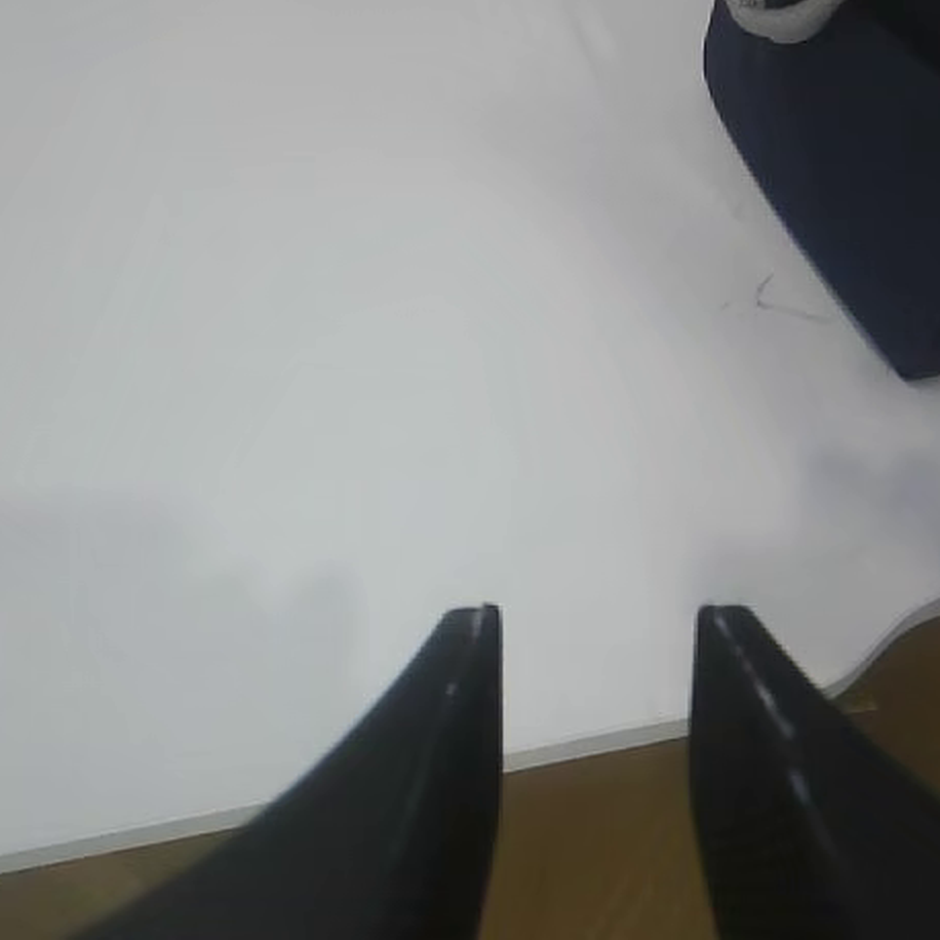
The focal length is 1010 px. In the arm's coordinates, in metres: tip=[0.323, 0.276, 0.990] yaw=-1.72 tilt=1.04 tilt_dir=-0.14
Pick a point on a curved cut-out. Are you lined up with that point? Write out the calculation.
Curved cut-out: at (904, 622)
Spot straight below the gripper: below the picture
Offset right in the picture ≈ 0.107 m
Offset up in the picture ≈ 0.117 m
Picture right, in the arm's axes = (cos(yaw), sin(yaw)) = (cos(-1.72), sin(-1.72)) = (-0.149, -0.989)
Picture up, in the arm's axes = (-sin(yaw), cos(yaw)) = (0.989, -0.149)
Move = offset right × picture right + offset up × picture up = 0.107 × (-0.149, -0.989) + 0.117 × (0.989, -0.149) = (0.100, -0.123) m
Goal = tip + move = (0.323, 0.276) + (0.100, -0.123) = (0.423, 0.153) m
Distance to move = √(0.100² + (-0.123)²) = 0.159 m
Lined up (within 0.02 m)? 0.159 ≥ 0.02, so no
